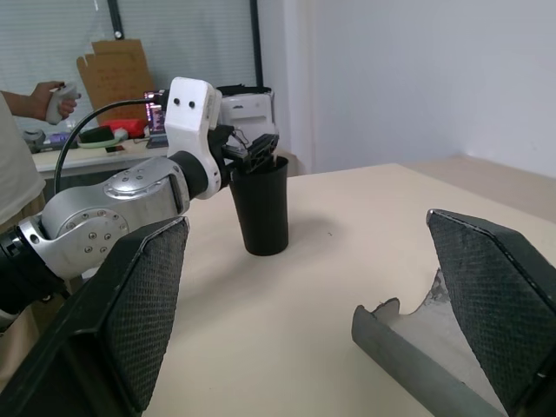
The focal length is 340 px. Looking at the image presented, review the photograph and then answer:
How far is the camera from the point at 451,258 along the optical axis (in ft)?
0.290

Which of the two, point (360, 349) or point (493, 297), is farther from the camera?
point (360, 349)

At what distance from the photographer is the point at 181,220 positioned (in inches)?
3.68

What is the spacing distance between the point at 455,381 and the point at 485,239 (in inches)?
7.20

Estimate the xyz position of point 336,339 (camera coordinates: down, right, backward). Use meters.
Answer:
(0.114, 0.055, -0.296)

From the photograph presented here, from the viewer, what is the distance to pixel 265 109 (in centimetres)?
36.7

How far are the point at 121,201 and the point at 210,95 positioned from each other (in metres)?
0.122

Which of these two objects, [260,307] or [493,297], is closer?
[493,297]

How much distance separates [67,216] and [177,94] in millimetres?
142

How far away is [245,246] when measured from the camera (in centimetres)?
45.1

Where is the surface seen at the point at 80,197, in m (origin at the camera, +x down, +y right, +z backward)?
(-0.007, -0.147, -0.259)

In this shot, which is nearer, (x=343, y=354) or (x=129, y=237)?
(x=129, y=237)

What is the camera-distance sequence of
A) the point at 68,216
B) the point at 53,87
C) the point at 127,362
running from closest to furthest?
the point at 127,362 → the point at 68,216 → the point at 53,87

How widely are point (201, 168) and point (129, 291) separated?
266 mm

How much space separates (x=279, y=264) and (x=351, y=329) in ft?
0.466

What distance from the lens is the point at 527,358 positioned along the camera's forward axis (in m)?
0.062

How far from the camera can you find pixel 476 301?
7.7 centimetres

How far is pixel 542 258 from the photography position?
0.066 meters

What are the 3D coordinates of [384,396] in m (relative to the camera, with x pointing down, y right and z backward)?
(0.135, 0.079, -0.243)

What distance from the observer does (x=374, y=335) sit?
10.44 inches

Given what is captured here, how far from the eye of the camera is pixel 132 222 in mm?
272

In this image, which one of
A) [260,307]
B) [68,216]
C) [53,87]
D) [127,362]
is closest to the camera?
[127,362]

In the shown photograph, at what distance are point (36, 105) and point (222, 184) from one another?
0.879 m
